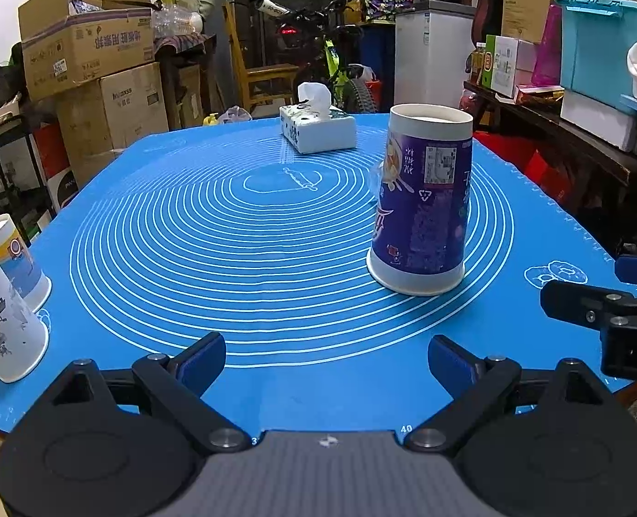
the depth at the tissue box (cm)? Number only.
46.2
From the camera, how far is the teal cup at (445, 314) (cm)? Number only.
Not in frame
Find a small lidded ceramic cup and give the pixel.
Small lidded ceramic cup not found
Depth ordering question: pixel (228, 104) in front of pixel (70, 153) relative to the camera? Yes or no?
No
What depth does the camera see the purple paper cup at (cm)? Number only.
20.4
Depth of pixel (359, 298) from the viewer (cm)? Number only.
24.0
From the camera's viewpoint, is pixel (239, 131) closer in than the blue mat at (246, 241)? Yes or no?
No
